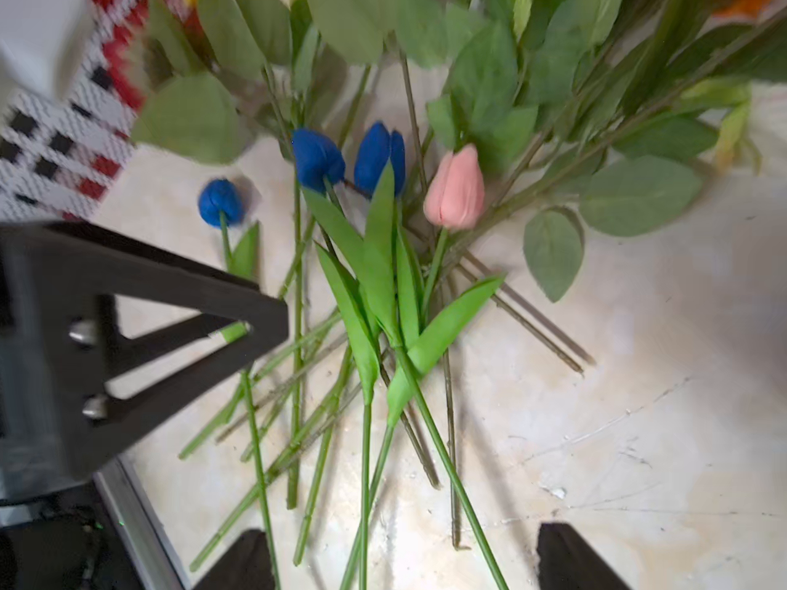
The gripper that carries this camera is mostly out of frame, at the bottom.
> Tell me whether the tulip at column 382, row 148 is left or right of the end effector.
left
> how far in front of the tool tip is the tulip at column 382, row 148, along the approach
22.7cm
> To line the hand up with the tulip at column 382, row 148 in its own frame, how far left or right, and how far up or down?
left: 1.4cm, up: 6.2cm
